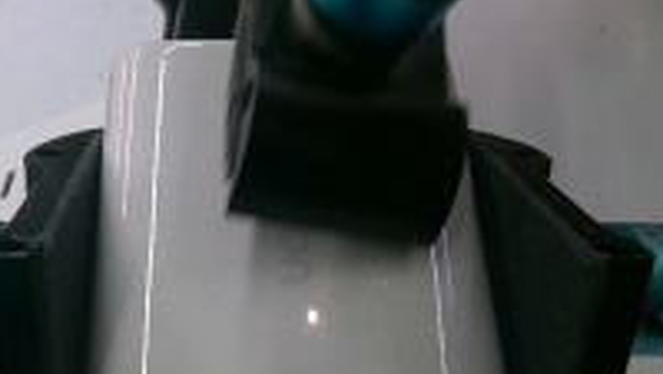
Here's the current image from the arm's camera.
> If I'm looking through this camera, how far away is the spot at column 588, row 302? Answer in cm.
7.6 centimetres
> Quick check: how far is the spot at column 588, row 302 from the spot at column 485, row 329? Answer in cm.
1.7 centimetres
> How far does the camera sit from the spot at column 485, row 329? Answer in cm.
9.0 centimetres
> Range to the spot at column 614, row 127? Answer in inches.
7.8 inches
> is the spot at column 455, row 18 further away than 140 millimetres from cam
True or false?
true
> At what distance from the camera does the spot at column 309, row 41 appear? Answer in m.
0.078 metres
